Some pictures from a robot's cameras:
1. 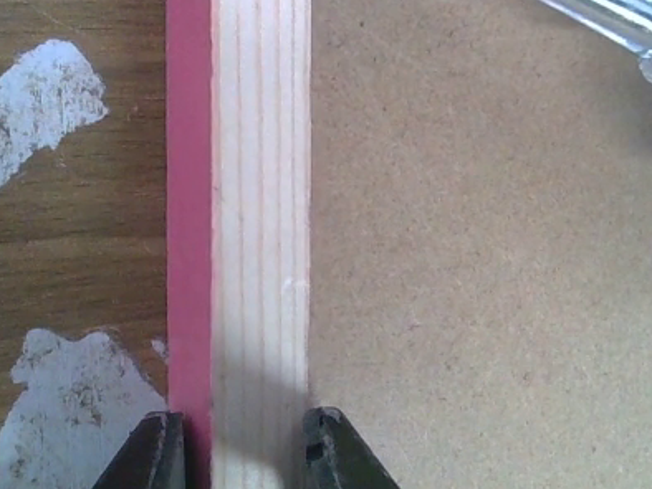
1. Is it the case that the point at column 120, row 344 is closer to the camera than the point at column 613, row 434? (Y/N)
Y
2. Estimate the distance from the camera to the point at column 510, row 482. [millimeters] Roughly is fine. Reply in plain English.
I'd say 121 mm.
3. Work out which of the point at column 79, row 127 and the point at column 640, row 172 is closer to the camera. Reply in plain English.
The point at column 79, row 127 is closer to the camera.
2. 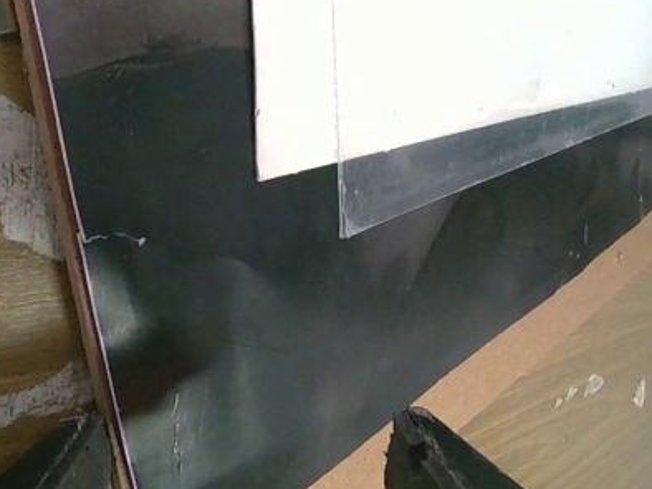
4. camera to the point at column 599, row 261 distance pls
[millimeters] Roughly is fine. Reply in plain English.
About 235 mm.
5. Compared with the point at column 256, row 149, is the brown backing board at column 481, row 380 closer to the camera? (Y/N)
N
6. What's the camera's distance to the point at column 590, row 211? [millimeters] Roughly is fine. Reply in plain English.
217 mm.
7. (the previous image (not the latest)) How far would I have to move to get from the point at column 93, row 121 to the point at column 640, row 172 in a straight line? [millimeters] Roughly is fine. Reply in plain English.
approx 100 mm
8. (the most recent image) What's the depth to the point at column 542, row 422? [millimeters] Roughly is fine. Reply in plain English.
Roughly 231 mm.
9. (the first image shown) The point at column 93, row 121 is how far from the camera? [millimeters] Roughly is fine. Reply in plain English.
About 89 mm from the camera.
